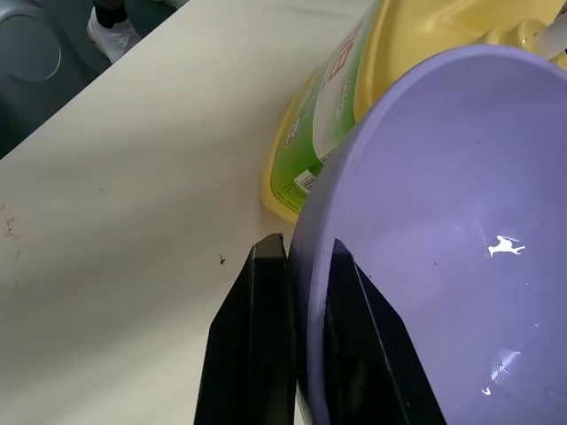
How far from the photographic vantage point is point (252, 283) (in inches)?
2.71

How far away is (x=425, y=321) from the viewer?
132 millimetres

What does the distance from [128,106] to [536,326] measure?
10.89 inches

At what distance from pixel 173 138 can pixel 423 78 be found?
23.0 cm

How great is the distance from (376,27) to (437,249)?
0.107m

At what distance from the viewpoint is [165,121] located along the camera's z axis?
274 millimetres

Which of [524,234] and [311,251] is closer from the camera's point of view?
[311,251]

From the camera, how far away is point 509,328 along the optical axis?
142mm

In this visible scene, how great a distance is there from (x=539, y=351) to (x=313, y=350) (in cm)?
13.0

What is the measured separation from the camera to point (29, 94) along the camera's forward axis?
296mm

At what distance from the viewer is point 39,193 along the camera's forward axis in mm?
219

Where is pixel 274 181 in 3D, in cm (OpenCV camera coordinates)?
(-0.4, -2.2, 25.7)

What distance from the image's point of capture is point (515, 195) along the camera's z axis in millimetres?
137

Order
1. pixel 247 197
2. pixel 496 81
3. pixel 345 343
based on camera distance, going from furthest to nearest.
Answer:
pixel 247 197 → pixel 496 81 → pixel 345 343

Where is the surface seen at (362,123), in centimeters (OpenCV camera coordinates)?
(1.7, -1.8, 7.2)

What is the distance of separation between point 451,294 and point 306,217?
91mm

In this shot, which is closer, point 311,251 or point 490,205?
point 311,251

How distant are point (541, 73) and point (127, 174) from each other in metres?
0.241

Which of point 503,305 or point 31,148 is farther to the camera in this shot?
point 31,148

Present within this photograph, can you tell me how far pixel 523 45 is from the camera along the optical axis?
11.5cm

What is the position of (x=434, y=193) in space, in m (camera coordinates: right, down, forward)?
(0.058, -0.007, 0.131)

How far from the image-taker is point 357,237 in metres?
0.118

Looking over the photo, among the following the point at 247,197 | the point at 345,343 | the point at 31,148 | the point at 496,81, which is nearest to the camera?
the point at 345,343
